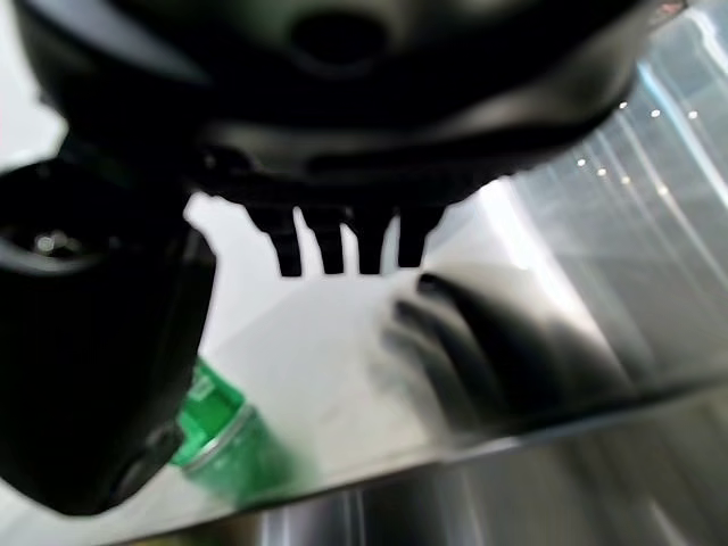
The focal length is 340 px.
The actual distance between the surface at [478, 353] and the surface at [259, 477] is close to 3.5 inches.
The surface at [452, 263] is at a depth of 7.4 inches.
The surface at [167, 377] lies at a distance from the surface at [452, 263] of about 5.9 inches.
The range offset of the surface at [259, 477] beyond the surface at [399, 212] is 1.0 inches.
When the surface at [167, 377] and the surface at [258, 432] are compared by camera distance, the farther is the surface at [258, 432].
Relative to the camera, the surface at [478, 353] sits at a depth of 5.4 inches.
